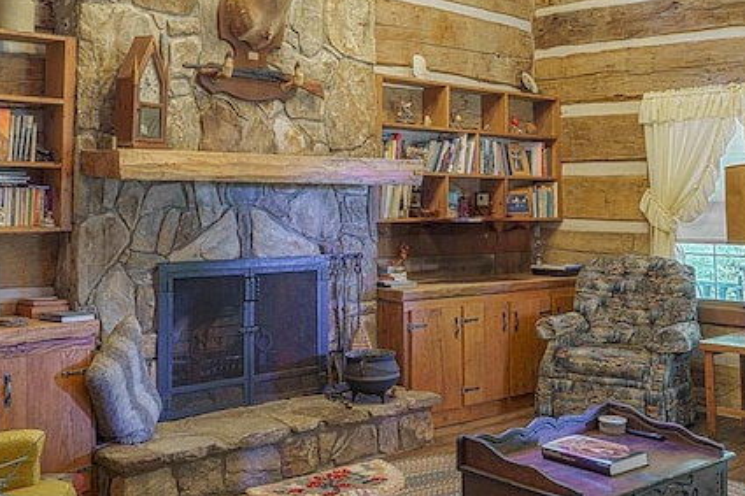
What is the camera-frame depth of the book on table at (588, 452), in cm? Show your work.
Opposite edges: (549, 440), (646, 467)
True size across the view ~ 33.9 cm
Size in the image = sqrt((646 - 549)**2 + (467 - 440)**2) = 101 px
Focal length ~ 880 px
Distance = focal length * true size / size in the image = 880 * 33.9 / 101 = 295.4 cm
